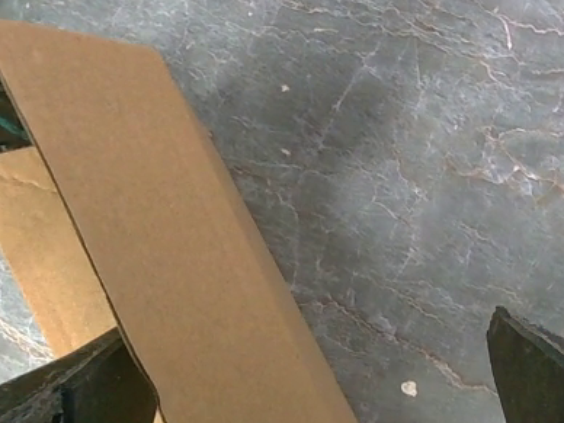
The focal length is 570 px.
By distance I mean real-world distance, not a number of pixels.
Pixel <351, 393> and pixel <253, 201> are 9.2 cm apart.
From where the picture was taken, pixel <351, 393> is about 23.7 cm away.
The estimated depth of pixel <557, 313> from the camera is 22.3 cm.
Measured from the camera, pixel <253, 201> is 24.3 cm away.
A string stretched from pixel <557, 313> to pixel <320, 422> would measure 13.2 cm.
A string stretched from pixel <188, 172> to pixel <50, 274> would measure 4.8 cm.
The depth at pixel <50, 274> is 15.6 cm.
